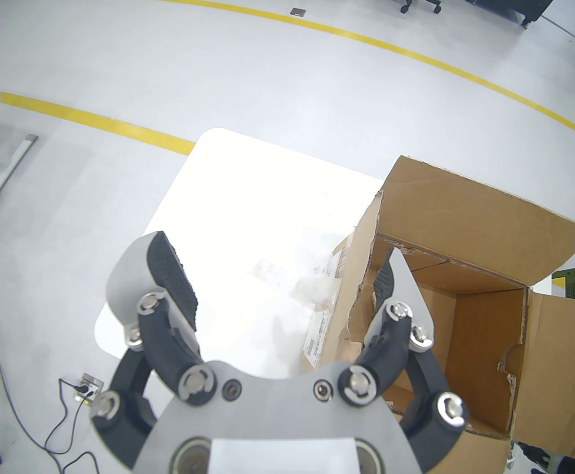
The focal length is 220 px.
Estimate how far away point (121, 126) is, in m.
1.30
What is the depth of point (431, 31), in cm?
170.0
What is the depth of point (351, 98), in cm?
141.7
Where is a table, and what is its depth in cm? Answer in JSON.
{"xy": [234, 225], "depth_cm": 50.4}
